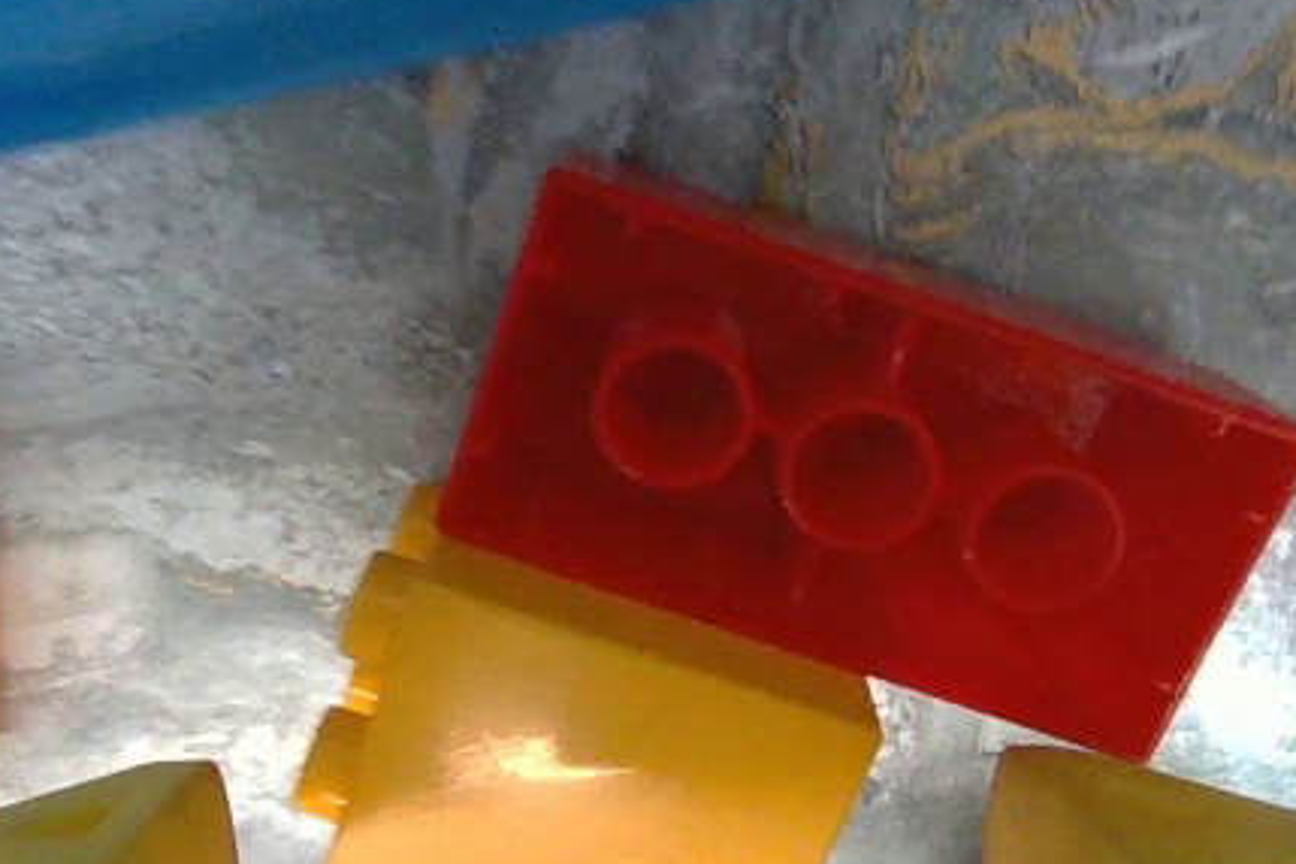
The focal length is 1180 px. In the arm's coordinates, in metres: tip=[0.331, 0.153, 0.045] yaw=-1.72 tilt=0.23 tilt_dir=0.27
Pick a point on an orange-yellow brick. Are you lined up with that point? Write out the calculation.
Orange-yellow brick: pixel (596, 759)
Spot straight below the gripper: (612, 813)
Offset right in the image ≈ -0.001 m
Offset up in the image ≈ 0.004 m
Image right, in the arm's axes = (cos(yaw), sin(yaw)) = (cos(-1.72), sin(-1.72)) = (-0.149, -0.989)
Image up, in the arm's axes = (-sin(yaw), cos(yaw)) = (0.989, -0.149)
Move = offset right × image right + offset up × image up = -0.001 × (-0.149, -0.989) + 0.004 × (0.989, -0.149) = (0.004, 0.000) m
Target = tip + move = (0.331, 0.153) + (0.004, 0.000) = (0.335, 0.153) m
Distance to move = √(0.004² + 0.000²) = 0.004 m
Lined up (within 0.02 m)? 0.004 < 0.02, so yes
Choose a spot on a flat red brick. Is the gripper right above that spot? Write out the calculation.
Flat red brick: pixel (868, 457)
Spot straight below the gripper: (612, 813)
Offset right in the image ≈ 0.020 m
Offset up in the image ≈ 0.025 m
Image right, in the arm's axes = (cos(yaw), sin(yaw)) = (cos(-1.72), sin(-1.72)) = (-0.149, -0.989)
Image up, in the arm's axes = (-sin(yaw), cos(yaw)) = (0.989, -0.149)
Move = offset right × image right + offset up × image up = 0.020 × (-0.149, -0.989) + 0.025 × (0.989, -0.149) = (0.022, -0.024) m
Target = tip + move = (0.331, 0.153) + (0.022, -0.024) = (0.353, 0.129) m
Distance to move = √(0.022² + (-0.024)²) = 0.033 m
Lined up (within 0.02 m)? 0.033 ≥ 0.02, so no
